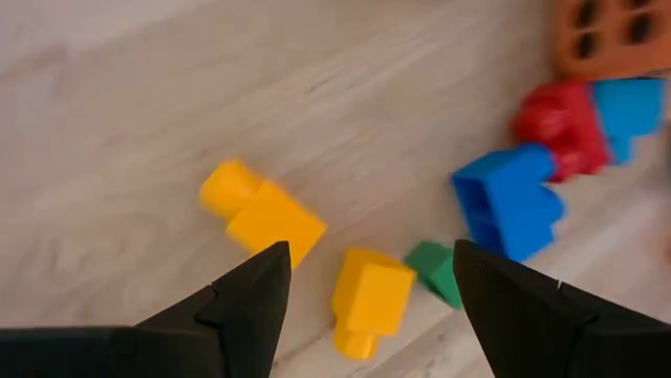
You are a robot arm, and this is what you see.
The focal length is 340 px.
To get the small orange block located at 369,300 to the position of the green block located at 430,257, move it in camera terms 0.041 metres right, 0.022 metres up and 0.019 metres forward.
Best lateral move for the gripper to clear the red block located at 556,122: left.
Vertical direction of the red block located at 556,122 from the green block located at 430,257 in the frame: up
